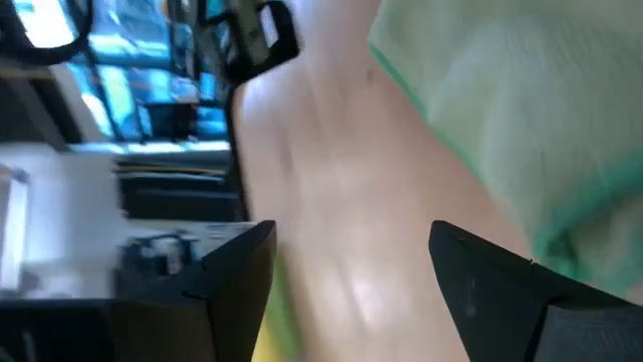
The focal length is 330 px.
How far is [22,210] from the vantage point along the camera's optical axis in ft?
10.229

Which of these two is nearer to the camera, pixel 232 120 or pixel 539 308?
pixel 539 308

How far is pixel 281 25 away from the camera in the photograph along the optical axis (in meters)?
0.194

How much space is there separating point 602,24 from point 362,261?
21.4 centimetres

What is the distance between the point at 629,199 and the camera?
11.1 centimetres

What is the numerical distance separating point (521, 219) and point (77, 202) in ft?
13.621

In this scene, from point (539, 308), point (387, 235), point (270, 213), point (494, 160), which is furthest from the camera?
point (270, 213)

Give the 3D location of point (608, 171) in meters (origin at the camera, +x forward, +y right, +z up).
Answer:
(0.115, 0.102, 0.004)

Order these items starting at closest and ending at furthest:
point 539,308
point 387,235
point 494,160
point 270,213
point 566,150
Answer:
point 539,308 < point 566,150 < point 494,160 < point 387,235 < point 270,213

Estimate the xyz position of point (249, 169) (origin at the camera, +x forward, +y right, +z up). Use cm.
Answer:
(63.1, -14.5, 2.8)

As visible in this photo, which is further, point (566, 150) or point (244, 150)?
point (244, 150)

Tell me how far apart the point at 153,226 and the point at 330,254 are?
384.7 centimetres

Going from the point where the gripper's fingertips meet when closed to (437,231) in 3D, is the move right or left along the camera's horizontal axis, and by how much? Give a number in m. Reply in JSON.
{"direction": "right", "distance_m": 0.026}

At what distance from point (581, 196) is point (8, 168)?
427.6 centimetres

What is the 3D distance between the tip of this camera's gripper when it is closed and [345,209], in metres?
0.189

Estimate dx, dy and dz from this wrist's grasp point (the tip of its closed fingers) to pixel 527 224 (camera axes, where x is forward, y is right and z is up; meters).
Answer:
(0.033, 0.080, 0.001)

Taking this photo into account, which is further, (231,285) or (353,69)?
(353,69)

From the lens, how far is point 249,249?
8.1cm

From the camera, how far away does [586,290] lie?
65mm

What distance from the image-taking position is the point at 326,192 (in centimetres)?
33.2

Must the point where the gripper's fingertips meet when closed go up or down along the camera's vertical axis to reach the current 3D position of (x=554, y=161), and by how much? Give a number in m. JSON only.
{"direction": "up", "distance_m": 0.028}

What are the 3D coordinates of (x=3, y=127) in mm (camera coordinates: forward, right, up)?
(2782, -2770, 488)

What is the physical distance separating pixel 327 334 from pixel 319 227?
117mm

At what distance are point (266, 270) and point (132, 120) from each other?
324.2 cm

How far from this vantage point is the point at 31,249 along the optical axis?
125.08 inches

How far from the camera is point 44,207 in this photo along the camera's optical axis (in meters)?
3.227

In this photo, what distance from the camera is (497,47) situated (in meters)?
0.151
